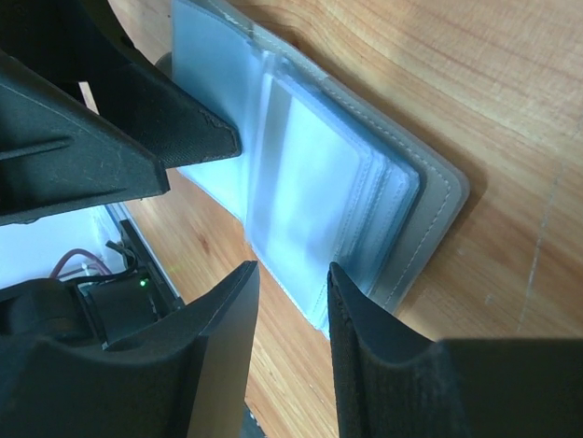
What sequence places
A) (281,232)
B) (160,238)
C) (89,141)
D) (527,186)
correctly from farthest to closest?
(160,238)
(281,232)
(89,141)
(527,186)

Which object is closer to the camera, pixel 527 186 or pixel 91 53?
pixel 527 186

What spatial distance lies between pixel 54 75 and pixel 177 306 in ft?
0.836

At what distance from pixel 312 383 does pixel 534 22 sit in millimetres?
195

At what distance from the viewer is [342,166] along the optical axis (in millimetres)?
131

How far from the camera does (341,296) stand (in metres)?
0.106

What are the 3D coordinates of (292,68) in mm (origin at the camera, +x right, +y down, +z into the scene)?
(1, -54, 144)

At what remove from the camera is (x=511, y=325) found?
0.108m

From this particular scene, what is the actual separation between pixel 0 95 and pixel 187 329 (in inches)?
4.78

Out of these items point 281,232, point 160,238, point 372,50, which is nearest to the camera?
point 372,50

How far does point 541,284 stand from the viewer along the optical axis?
98 mm

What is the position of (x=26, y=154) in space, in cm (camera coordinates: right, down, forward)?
(-9.6, -2.3, 14.8)

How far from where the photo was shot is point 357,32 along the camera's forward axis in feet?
0.402

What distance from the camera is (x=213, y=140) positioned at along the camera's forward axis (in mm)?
187

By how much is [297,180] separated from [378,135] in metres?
0.042

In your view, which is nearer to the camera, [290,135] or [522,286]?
[522,286]

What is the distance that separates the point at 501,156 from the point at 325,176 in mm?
58

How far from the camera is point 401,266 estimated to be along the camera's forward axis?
0.131 meters

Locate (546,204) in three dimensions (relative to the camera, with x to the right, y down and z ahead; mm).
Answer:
(60, -3, 92)

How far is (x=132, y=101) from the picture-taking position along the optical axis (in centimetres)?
19.5

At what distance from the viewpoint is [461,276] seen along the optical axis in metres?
0.117

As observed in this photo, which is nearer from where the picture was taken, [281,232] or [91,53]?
[281,232]

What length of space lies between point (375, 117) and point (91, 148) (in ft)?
0.318
